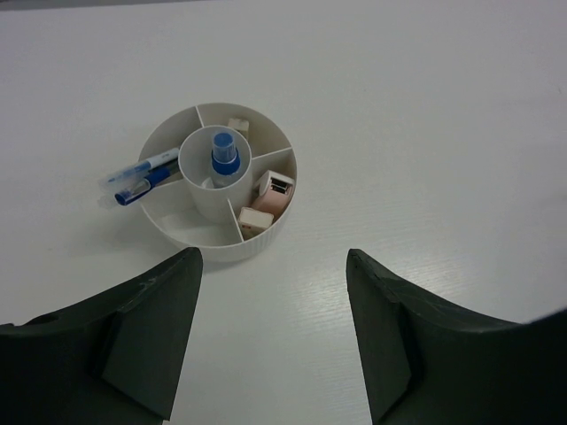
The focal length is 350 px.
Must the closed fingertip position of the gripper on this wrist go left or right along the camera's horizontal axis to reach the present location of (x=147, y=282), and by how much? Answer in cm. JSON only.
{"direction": "left", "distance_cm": 3.5}

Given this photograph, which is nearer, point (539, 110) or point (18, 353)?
point (18, 353)

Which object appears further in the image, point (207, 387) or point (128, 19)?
point (128, 19)

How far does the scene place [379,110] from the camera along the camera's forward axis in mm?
463

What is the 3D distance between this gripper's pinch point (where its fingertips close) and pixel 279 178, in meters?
0.181

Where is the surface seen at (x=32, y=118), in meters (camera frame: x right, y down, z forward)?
(-0.310, -0.121, 0.417)

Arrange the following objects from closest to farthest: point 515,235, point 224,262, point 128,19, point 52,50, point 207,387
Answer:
point 207,387
point 224,262
point 515,235
point 52,50
point 128,19

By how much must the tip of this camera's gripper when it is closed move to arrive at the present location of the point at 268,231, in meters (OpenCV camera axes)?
(-0.009, -0.004, 0.157)

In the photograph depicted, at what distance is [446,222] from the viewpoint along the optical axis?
0.415 metres

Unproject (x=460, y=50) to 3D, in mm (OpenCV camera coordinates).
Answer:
(261, -251, 513)

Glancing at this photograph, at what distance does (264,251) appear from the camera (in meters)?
0.384

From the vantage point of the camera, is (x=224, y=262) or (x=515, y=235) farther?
(x=515, y=235)

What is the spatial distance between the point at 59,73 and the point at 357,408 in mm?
534

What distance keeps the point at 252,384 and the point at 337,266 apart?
14.9cm

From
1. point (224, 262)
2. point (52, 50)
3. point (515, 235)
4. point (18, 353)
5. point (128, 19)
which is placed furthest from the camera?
point (128, 19)

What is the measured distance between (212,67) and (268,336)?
352mm

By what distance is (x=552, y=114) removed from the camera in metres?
0.486

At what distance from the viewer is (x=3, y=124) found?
1.349 ft

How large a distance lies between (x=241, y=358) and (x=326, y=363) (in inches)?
3.40

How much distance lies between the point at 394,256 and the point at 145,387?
34.3 centimetres

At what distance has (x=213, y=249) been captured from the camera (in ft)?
0.969

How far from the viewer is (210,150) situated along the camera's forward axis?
307mm

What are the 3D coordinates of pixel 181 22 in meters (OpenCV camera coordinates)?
(-0.150, -0.278, 0.489)

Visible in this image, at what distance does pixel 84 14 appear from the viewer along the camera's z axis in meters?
0.481

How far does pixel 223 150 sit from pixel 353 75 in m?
0.298

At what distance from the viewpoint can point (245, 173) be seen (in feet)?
0.966

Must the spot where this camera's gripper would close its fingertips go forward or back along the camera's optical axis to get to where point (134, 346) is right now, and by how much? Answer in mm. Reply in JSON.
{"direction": "back", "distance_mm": 63}
